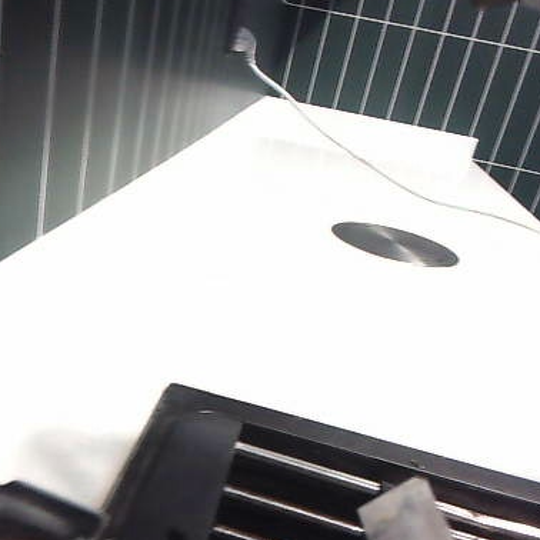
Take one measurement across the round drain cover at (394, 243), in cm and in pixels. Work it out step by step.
Actual span ≈ 16.4 cm
Edges: (332, 228), (458, 260)
Span in the image = √((458 - 332)² + (260 - 228)²) = 130 px
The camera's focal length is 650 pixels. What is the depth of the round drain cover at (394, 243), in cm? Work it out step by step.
Depth = focal length × actual span / span in the image = 650 × 16.4 / 130 = 82.0 cm
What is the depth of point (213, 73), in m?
0.95
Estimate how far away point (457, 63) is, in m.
1.76
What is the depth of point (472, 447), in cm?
42.7
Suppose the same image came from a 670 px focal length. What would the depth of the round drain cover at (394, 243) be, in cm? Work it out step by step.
Depth = focal length × actual span / span in the image = 670 × 16.4 / 130 = 84.5 cm
